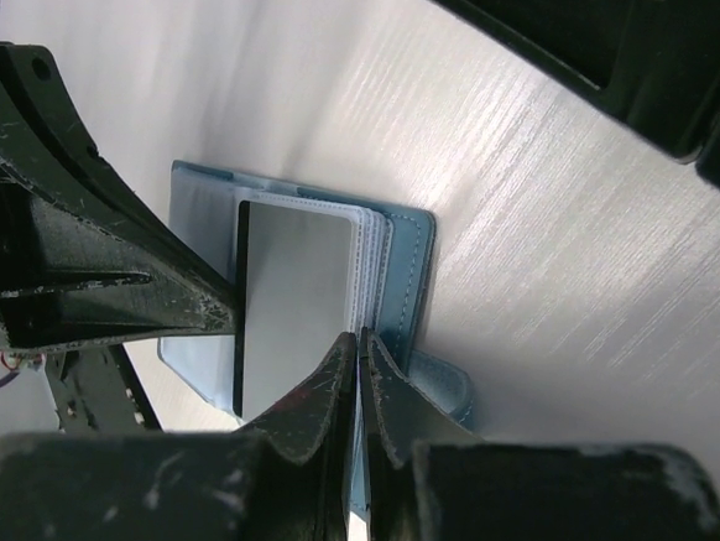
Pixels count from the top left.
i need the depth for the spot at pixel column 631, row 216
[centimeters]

10.2

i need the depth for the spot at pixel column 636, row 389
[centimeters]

10.2

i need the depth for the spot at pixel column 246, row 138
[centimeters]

20.1

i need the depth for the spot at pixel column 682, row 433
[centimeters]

9.7

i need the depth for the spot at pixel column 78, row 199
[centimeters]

16.2

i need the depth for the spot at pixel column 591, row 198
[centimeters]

10.8

